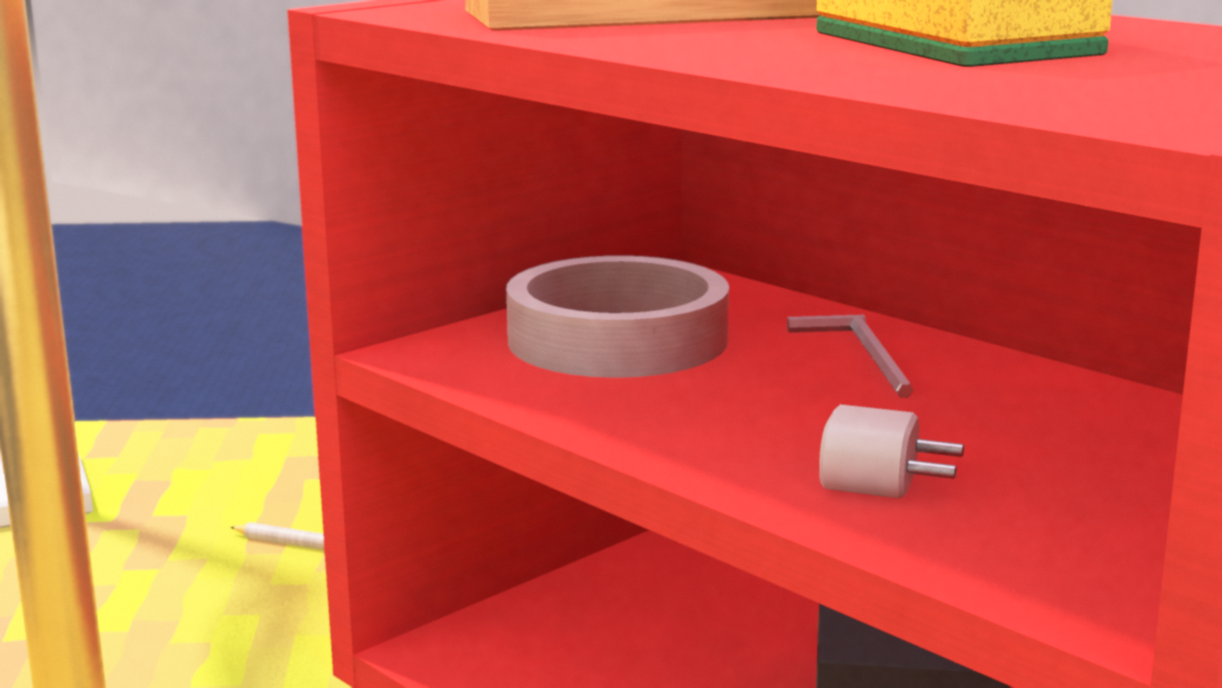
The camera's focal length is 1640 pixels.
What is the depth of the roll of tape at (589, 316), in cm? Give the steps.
Real size ≈ 9.0 cm
Edge pixels: (507, 319), (728, 313)
Size in the image = √((728 - 507)² + (319 - 313)²) = 221 px
Depth = focal length · real size / size in the image = 1640 · 9.0 / 221 = 66.8 cm
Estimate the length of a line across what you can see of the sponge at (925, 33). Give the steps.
Real size ≈ 9.7 cm
Edge pixels: (820, 33), (1104, 33)
Size in the image = 1104 - 820 = 284 px
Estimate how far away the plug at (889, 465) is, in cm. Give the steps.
Real size ≈ 2.9 cm
Edge pixels: (886, 496), (897, 411)
Size in the image = √((897 - 886)² + (496 - 411)²) = 86 px
Depth = focal length · real size / size in the image = 1640 · 2.9 / 86 = 55.3 cm
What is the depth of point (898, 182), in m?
0.70
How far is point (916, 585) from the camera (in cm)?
47.7
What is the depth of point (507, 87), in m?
0.56
